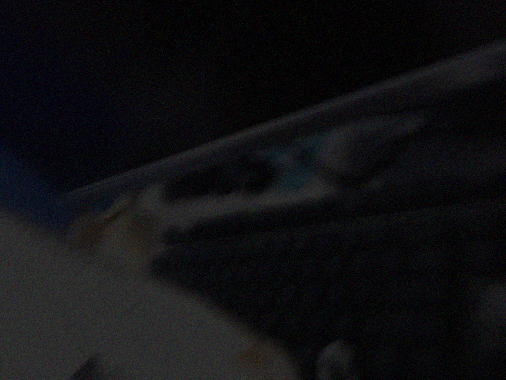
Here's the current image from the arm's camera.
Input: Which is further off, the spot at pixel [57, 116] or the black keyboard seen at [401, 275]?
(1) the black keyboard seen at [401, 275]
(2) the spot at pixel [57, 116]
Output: (2) the spot at pixel [57, 116]
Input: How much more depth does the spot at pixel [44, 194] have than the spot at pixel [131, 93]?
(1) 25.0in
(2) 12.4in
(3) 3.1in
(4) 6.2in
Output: (2) 12.4in
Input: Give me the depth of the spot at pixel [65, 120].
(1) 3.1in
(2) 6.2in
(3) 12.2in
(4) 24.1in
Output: (3) 12.2in
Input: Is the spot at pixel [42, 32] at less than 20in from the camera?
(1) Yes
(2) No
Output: (1) Yes
